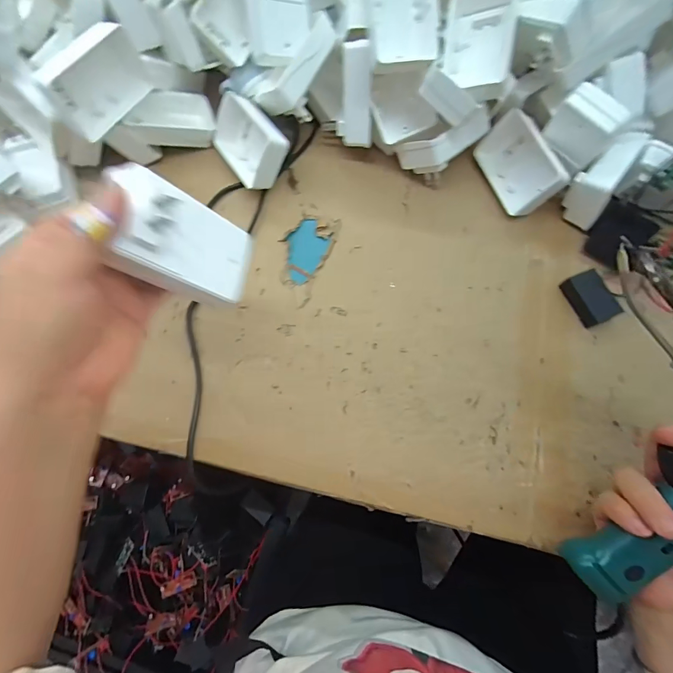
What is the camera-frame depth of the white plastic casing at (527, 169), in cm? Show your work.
Edge pixels: (492, 127), (544, 203)
Actual span across the view ~ 9.2 cm
Apparent span = sqrt((544 - 492)**2 + (203 - 127)**2) = 92 px
Focal length ~ 370 px
Distance from the camera = focal length * actual span / apparent span = 370 * 9.2 / 92 = 37.0 cm
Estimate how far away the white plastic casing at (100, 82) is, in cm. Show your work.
Edge pixels: (56, 114), (137, 51)
Actual span across the view ~ 9.2 cm
Apparent span = sqrt((137 - 56)**2 + (114 - 51)**2) = 103 px
Distance from the camera = focal length * actual span / apparent span = 370 * 9.2 / 103 = 33.0 cm
